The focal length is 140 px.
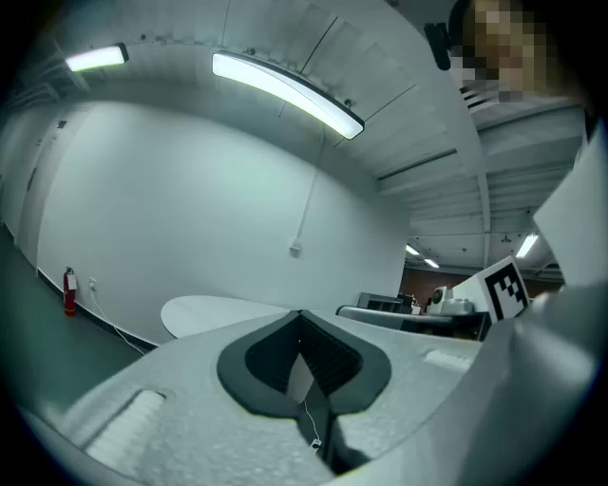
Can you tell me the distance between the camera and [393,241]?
1951 mm

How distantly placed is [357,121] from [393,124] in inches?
22.03

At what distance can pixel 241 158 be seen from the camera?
42.02 inches

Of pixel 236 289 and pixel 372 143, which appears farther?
pixel 372 143

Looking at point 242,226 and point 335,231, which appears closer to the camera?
point 242,226

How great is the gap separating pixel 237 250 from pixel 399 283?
239.3 cm

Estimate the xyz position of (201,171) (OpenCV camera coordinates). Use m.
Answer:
(-0.816, -0.571, 0.932)

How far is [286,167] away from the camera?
1239mm

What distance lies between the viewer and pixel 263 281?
1154 mm

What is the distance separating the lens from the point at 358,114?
1.003m

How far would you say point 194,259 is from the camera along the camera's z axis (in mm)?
925

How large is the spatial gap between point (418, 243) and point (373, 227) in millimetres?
3280

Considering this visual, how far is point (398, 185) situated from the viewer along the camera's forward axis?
60.22 inches

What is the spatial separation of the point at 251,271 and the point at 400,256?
86.19 inches

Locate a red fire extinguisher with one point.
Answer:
[68,290]

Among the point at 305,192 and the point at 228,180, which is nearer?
the point at 228,180

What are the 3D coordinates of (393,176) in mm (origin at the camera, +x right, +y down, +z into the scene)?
(1188, -883, 1616)

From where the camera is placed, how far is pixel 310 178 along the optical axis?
4.412 feet
